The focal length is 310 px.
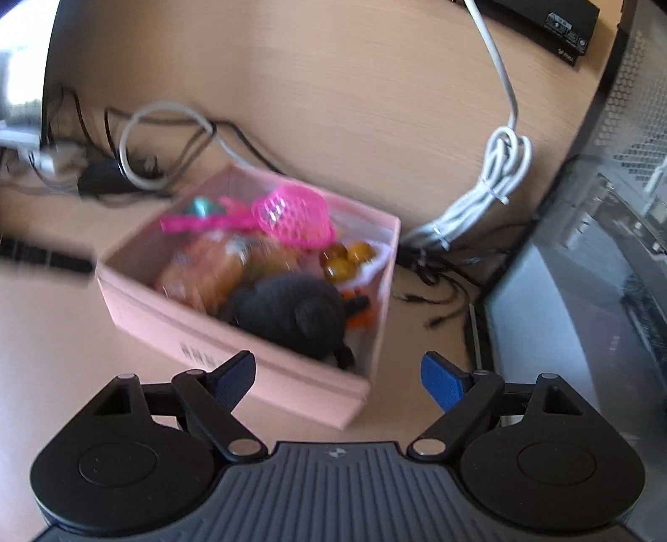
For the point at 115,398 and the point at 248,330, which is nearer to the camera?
the point at 115,398

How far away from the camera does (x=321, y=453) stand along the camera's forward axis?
0.05 m

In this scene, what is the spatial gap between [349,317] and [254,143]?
24.6cm

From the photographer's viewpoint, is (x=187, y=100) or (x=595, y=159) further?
(x=187, y=100)

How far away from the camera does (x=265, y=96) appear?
307 mm

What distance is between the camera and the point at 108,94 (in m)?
0.32

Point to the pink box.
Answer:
(232,321)

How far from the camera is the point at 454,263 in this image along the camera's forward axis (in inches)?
13.91

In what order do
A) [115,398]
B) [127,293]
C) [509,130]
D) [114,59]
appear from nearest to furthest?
[115,398]
[127,293]
[509,130]
[114,59]

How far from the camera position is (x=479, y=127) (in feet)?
0.91

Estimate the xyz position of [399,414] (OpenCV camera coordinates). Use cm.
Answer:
(5.3, 11.4, 22.8)

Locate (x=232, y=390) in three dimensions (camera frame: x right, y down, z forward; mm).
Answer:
(-36, 42, 102)

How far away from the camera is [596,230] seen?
22.4cm

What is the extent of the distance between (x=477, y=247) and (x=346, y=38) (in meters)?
0.27

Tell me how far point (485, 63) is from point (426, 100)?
7.7 cm

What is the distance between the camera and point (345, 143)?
1.064ft

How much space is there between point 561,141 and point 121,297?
1.406 ft

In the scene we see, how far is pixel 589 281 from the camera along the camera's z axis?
8.86 inches

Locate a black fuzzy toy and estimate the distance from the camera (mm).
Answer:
[290, 317], 190 mm

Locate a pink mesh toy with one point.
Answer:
(292, 220)
